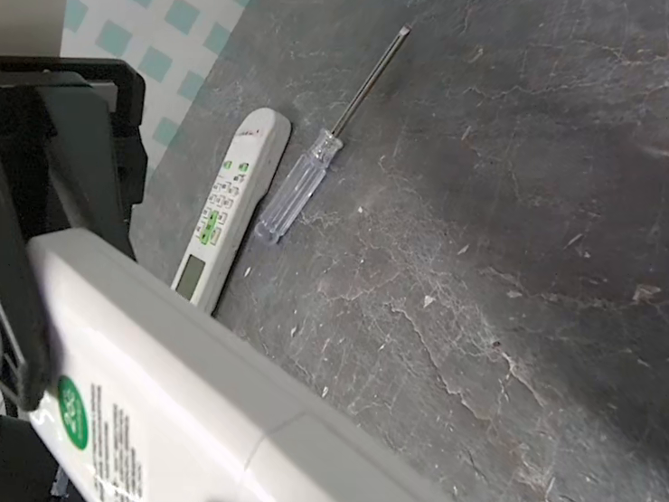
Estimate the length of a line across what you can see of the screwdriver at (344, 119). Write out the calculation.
Real size ≈ 15.1 cm
Edge pixels: (261, 238), (409, 27)
Apparent size = √((409 - 261)² + (238 - 27)²) = 258 px
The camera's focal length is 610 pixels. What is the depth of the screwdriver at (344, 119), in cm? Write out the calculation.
Distance = focal length × real size / apparent size = 610 × 15.1 / 258 = 35.7 cm
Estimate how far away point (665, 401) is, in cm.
16.3
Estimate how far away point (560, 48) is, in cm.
24.4
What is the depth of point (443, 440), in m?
0.215
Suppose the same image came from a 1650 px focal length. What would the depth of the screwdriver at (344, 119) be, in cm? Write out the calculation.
Distance = focal length × real size / apparent size = 1650 × 15.1 / 258 = 96.6 cm
